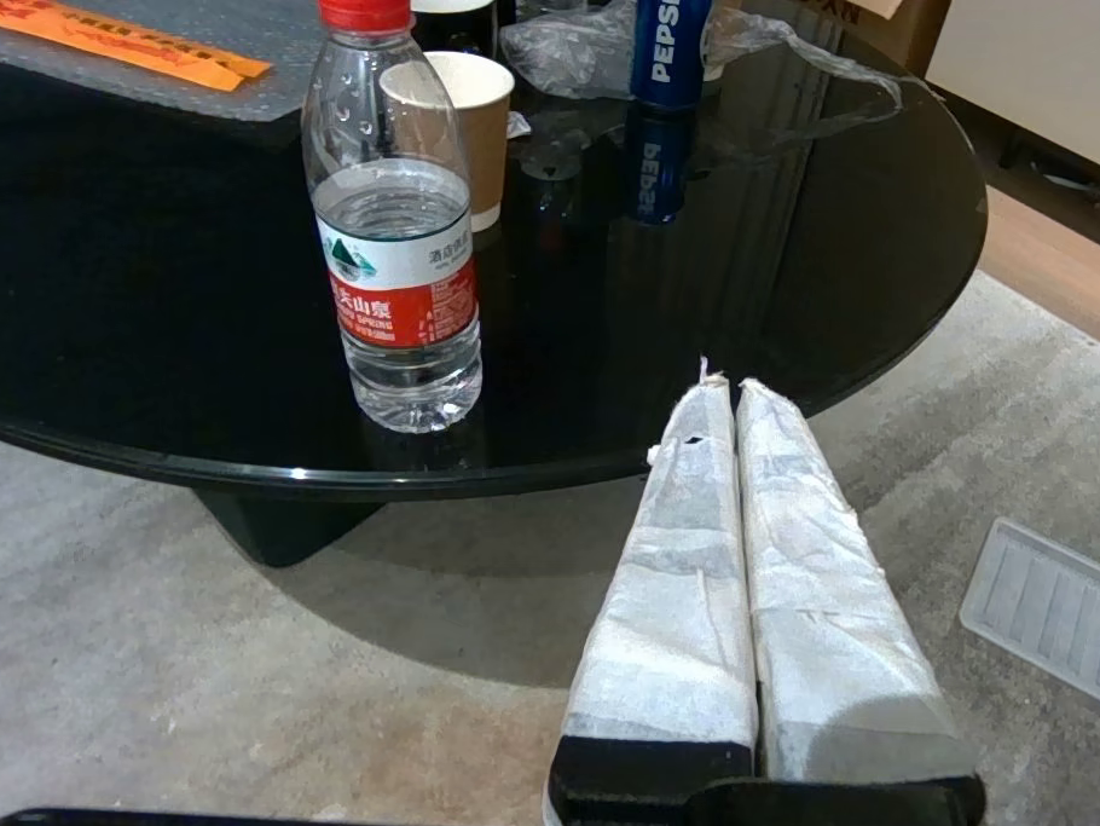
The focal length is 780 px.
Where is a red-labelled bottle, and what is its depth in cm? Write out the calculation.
Location: (385, 161)
Endpoints: (318, 225), (468, 200)
Size in the image = √((468 − 318)² + (225 − 200)²) = 152 px
True size ≈ 6.2 cm
Depth = focal length × true size ÷ size in the image = 780 × 6.2 ÷ 152 = 31.8 cm
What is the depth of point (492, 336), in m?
0.465
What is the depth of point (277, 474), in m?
0.377
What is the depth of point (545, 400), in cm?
43.3
